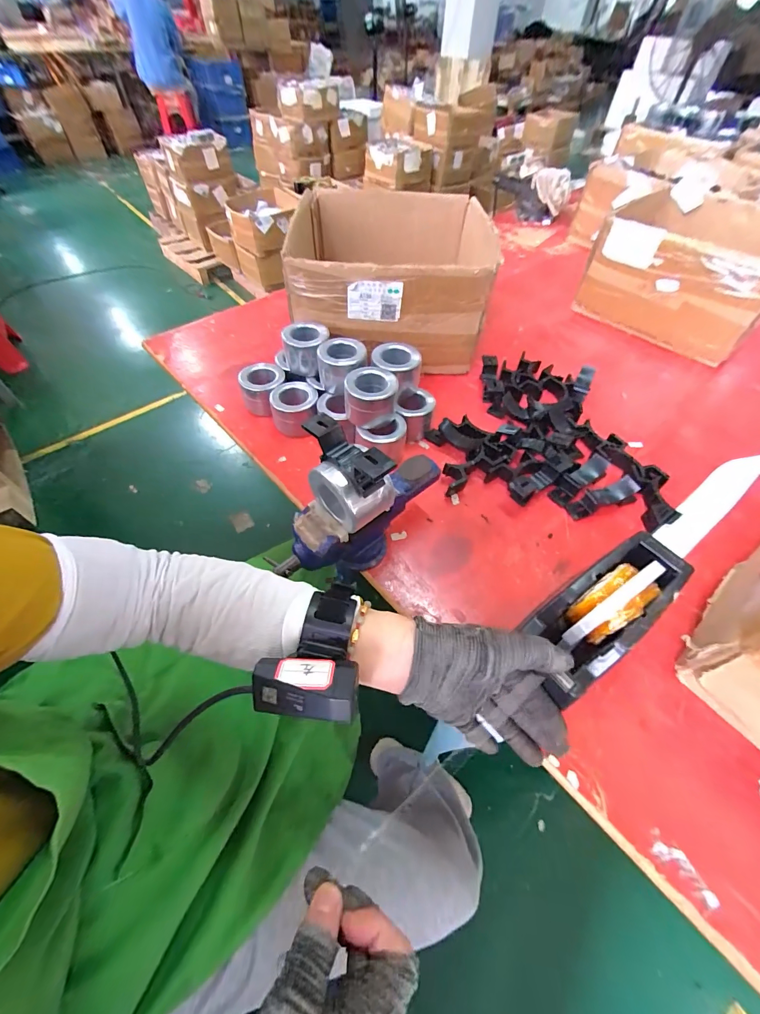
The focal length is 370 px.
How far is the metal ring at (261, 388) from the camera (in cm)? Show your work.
Edge pixels: (262, 362), (262, 417)
True size ≈ 8.7 cm
Size in pixels = 417 - 362 = 55 px
Depth = focal length * true size / size in pixels = 370 * 8.7 / 55 = 58.5 cm
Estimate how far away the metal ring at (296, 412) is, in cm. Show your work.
Edge pixels: (293, 381), (293, 437)
True size ≈ 8.6 cm
Size in pixels = 437 - 381 = 56 px
Depth = focal length * true size / size in pixels = 370 * 8.6 / 56 = 56.8 cm
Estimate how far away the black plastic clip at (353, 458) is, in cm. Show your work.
Edge pixels: (304, 424), (380, 485)
True size ≈ 8.6 cm
Size in pixels = sqrt((380 - 304)^2 + (485 - 424)^2) = 97 px
Depth = focal length * true size / size in pixels = 370 * 8.6 / 97 = 32.8 cm
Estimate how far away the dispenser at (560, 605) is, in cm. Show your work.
Edge pixels: (544, 687), (683, 559)
True size ≈ 16.9 cm
Size in pixels = sqrt((683 - 544)^2 + (687 - 559)^2) = 189 px
Depth = focal length * true size / size in pixels = 370 * 16.9 / 189 = 33.1 cm
